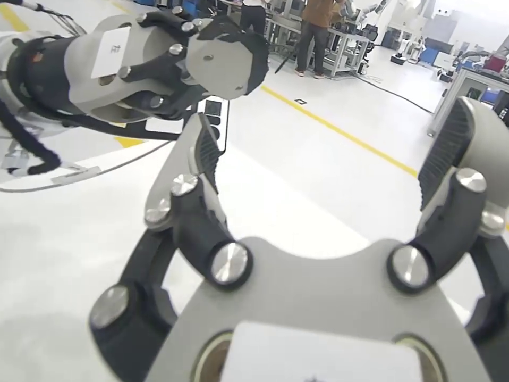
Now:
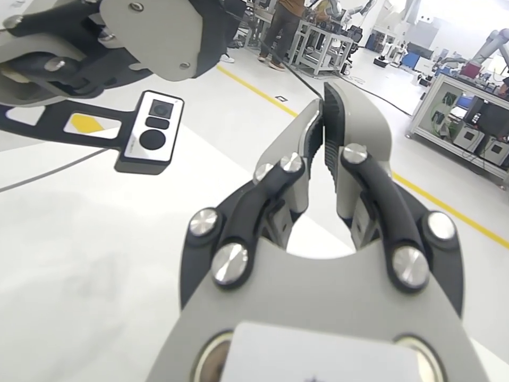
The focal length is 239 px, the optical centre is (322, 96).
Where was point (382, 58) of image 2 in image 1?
[399, 56]
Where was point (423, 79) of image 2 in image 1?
[443, 74]
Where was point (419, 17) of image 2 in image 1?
[436, 11]
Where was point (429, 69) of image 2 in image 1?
[449, 64]
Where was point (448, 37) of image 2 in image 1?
[468, 29]
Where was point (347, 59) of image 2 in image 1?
[364, 59]
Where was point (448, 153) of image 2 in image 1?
hidden
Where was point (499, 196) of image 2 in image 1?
out of view
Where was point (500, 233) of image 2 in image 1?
out of view
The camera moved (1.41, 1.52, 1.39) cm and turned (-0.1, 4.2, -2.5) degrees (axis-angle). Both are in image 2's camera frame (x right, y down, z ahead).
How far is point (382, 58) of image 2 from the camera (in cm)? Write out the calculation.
Match in image 1: (399, 56)
Lens distortion: small
With the camera's turn undone = (399, 56) rotated by (0.1, -4.2, 2.5) degrees = (382, 59)
Shift in y = 59 - 58 = 1 px, too small to triangulate
Depth by eye: about 622.6 cm
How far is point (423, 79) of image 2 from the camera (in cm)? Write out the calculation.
Match in image 1: (443, 74)
Lens distortion: small
With the camera's turn undone = (443, 74) rotated by (0.1, -4.2, 2.5) degrees = (423, 79)
Shift in x = 423 - 423 = 0 px, too small to triangulate
Depth by eye: about 593.9 cm
